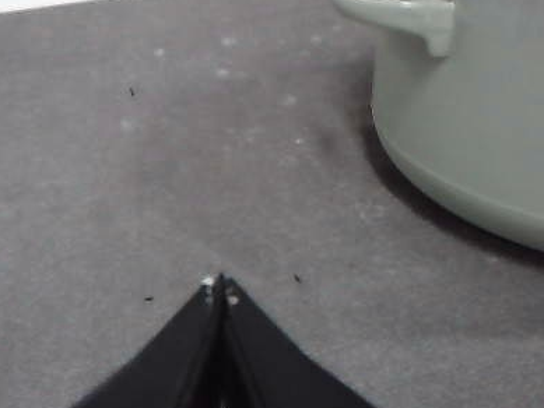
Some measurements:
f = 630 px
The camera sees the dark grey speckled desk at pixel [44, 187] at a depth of 39 cm.
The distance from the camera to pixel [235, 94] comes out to 49 cm.
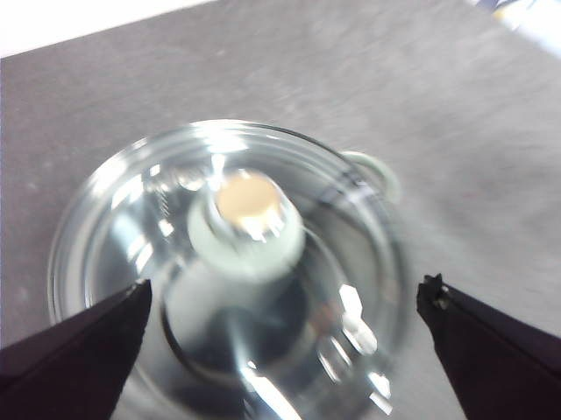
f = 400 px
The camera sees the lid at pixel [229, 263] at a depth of 24 cm.
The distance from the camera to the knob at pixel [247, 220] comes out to 23 cm.
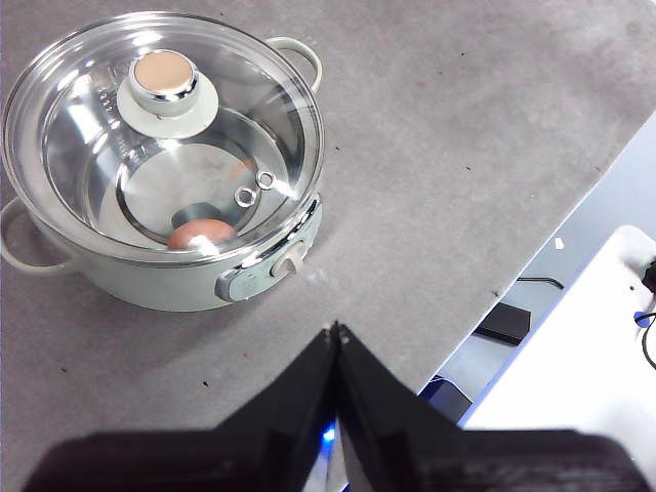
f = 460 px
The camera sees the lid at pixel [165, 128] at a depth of 34 cm.
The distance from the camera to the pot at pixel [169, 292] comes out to 38 cm.
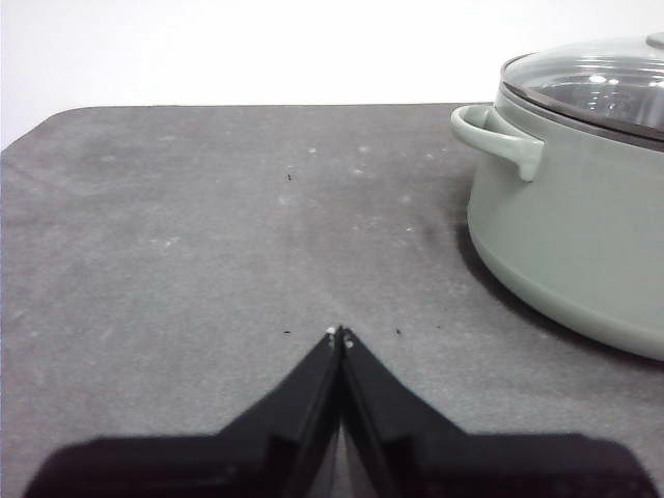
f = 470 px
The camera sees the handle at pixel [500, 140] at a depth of 27 cm.
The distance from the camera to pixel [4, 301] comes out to 32 cm.
